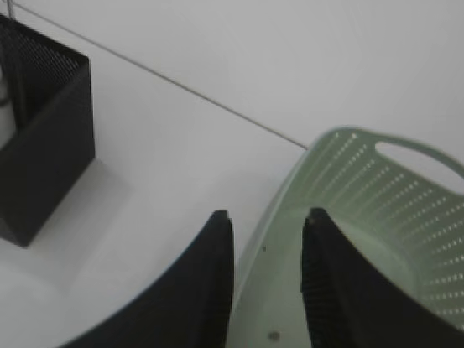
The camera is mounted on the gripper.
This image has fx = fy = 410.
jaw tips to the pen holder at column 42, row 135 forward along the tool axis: 72 mm
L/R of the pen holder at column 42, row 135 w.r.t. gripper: left
